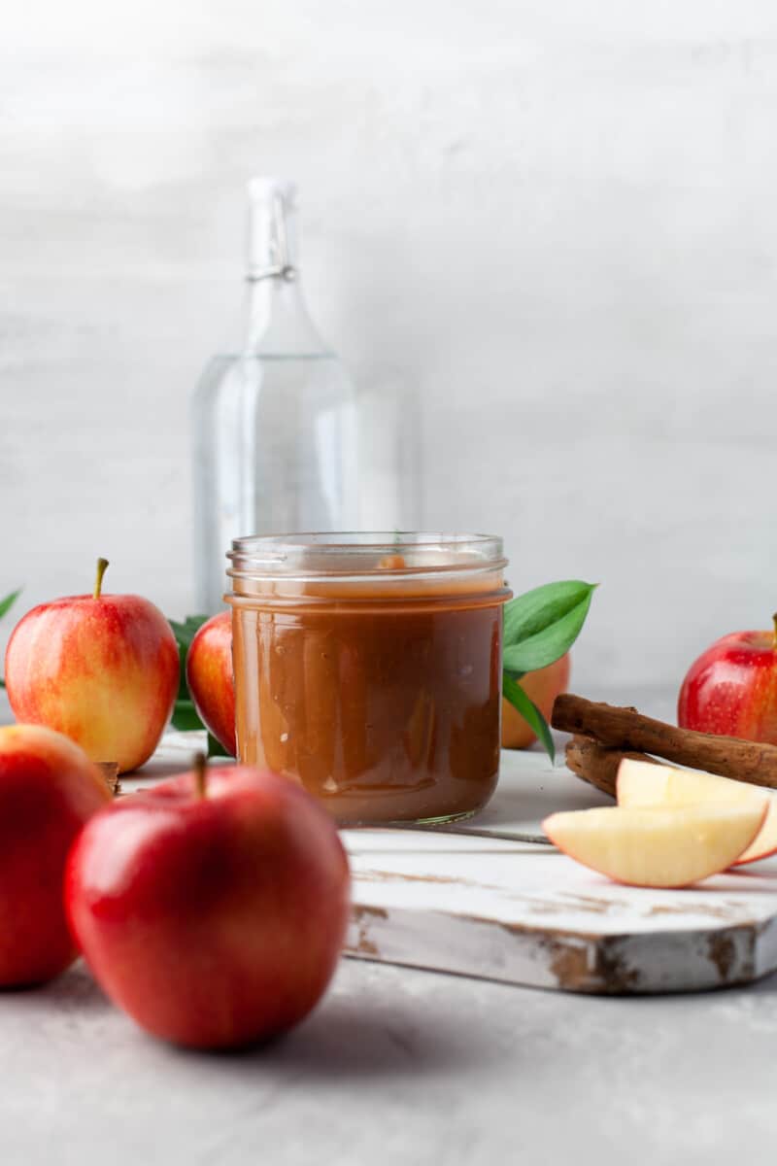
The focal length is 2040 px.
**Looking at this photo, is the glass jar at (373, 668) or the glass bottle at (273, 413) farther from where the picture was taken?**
the glass bottle

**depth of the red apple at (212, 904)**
545 mm

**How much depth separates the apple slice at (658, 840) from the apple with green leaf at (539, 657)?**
179 mm

